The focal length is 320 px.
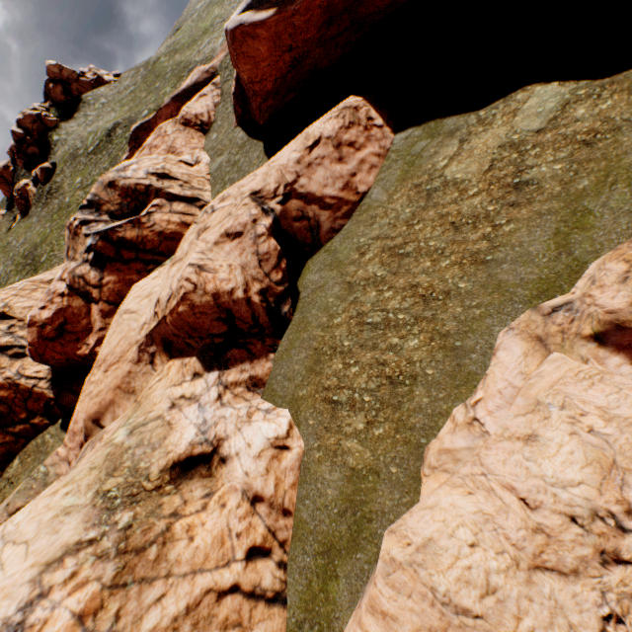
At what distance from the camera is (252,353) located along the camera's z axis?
1295 centimetres

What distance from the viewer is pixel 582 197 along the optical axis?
30.2 ft

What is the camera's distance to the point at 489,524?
19.0 feet

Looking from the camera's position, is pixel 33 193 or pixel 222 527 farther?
pixel 33 193

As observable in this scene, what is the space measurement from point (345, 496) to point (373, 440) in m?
1.81

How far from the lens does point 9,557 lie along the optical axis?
27.7 feet

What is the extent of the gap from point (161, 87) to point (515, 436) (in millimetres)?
57224

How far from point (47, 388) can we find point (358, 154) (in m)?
24.8

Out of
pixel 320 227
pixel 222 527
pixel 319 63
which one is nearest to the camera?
pixel 222 527

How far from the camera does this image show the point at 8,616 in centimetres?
724

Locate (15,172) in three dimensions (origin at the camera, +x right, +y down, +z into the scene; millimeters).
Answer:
(-58045, -27736, 61000)

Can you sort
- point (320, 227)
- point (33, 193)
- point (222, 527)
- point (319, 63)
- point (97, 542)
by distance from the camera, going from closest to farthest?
point (97, 542), point (222, 527), point (320, 227), point (319, 63), point (33, 193)

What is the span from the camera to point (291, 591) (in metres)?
9.11

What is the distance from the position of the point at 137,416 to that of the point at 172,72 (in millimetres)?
51501

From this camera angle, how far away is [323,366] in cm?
1157

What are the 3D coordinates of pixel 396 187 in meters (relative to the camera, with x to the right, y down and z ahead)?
(3.48, -5.57, 13.66)

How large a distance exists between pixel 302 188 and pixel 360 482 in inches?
480

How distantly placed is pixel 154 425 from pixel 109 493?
2.52 meters

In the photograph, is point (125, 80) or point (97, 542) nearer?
point (97, 542)

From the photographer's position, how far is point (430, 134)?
1373 cm

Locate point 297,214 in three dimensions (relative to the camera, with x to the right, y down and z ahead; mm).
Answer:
(-842, -4665, 14562)

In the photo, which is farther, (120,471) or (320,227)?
(320,227)

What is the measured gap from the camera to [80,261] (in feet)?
68.9
